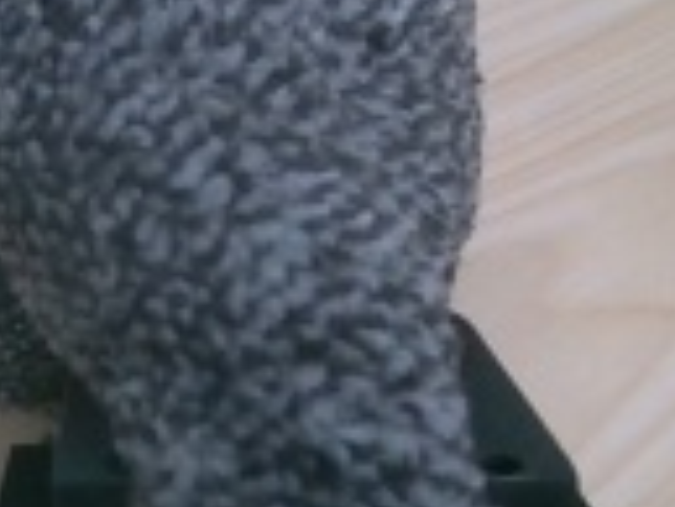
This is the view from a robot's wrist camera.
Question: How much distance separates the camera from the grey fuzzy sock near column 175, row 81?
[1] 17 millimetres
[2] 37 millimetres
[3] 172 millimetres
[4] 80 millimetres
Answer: 4

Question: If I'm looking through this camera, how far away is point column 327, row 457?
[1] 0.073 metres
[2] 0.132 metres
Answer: 1

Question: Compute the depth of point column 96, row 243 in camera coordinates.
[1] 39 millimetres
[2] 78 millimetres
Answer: 2

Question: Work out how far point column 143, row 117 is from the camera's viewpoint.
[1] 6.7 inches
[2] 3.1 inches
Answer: 2

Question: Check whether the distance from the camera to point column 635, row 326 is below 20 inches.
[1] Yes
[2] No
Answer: 1

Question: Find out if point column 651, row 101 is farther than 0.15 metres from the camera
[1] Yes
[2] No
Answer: 1

